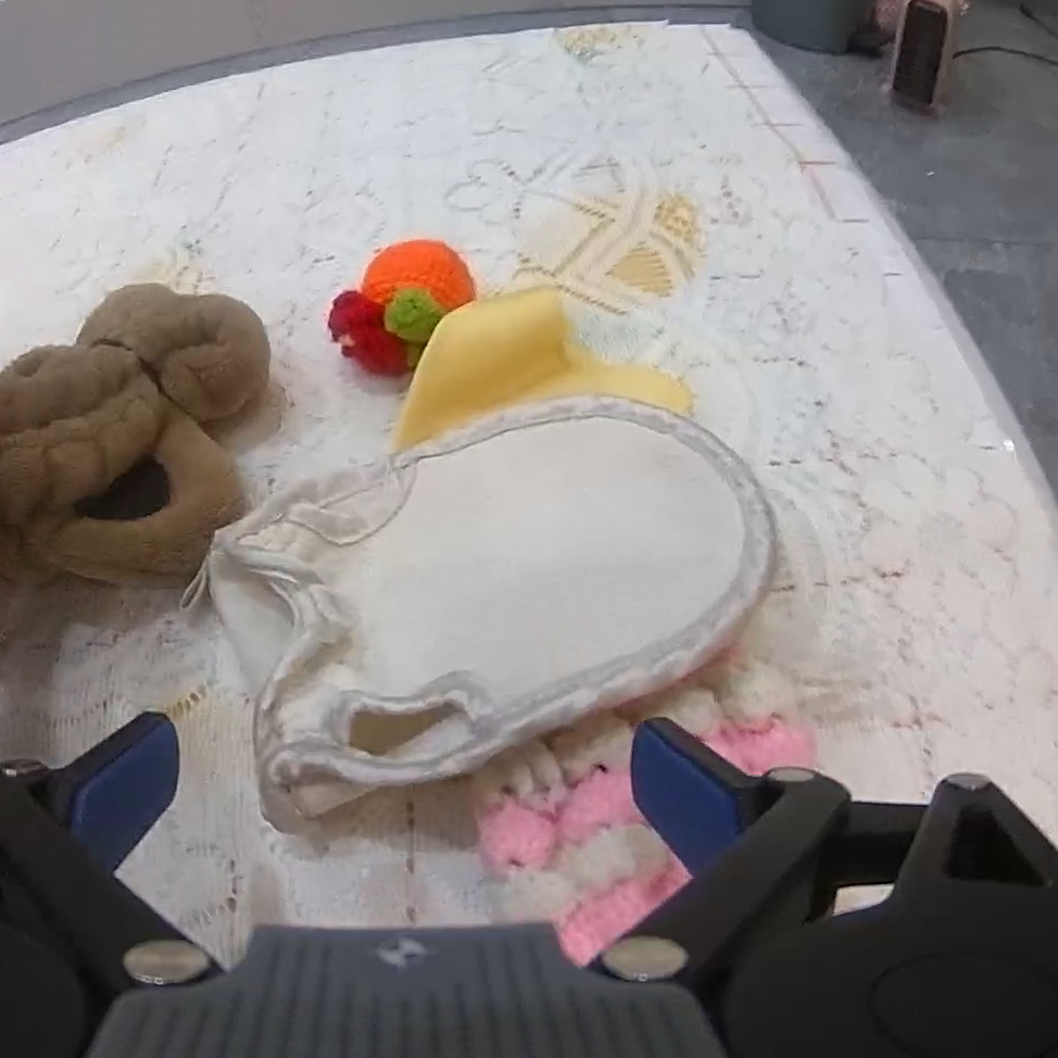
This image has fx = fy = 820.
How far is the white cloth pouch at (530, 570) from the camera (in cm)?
22.9
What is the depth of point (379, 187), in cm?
36.1
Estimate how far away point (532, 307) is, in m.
0.260
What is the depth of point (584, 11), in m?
1.346
